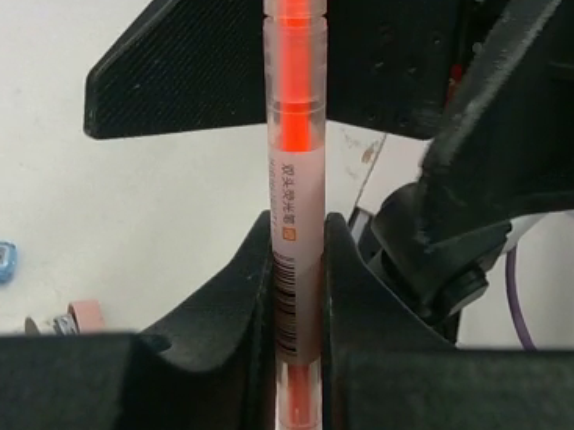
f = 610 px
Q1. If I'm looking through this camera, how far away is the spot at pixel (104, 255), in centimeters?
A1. It's about 45.4 centimeters away.

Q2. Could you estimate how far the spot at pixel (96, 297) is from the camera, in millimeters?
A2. Around 432 millimeters.

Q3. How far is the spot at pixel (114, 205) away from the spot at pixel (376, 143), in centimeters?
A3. My estimate is 31.0 centimeters.

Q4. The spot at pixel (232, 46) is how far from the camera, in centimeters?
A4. It's roughly 13.7 centimeters from the lens.

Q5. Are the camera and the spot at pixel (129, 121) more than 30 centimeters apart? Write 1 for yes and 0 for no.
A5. 0

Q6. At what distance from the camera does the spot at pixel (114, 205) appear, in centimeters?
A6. Roughly 48.4 centimeters.

